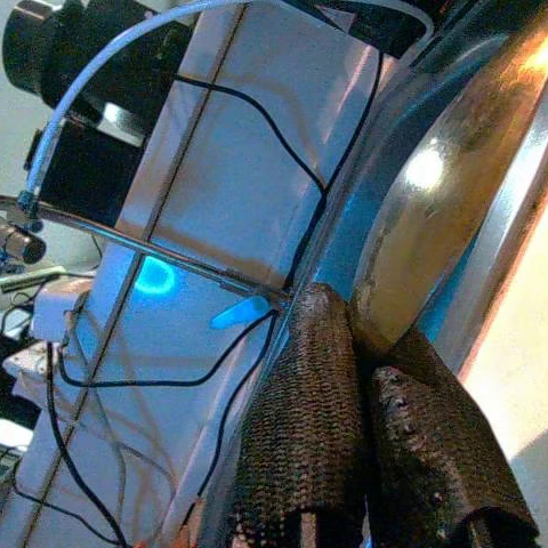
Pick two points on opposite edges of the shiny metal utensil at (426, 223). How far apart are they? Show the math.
Physical span ≈ 5.6 cm
Endpoints: (365, 346), (524, 29)
Span in the image = sqrt((524 - 365)^2 + (346 - 29)^2) = 355 px
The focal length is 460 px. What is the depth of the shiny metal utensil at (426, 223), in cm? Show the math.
Depth = focal length * physical span / span in the image = 460 * 5.6 / 355 = 7.3 cm
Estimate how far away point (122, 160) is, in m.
0.62
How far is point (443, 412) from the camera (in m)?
0.06
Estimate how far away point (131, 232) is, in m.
0.54
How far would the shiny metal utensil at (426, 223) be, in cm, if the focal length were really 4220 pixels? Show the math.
Depth = focal length * physical span / span in the image = 4220 * 5.6 / 355 = 66.6 cm
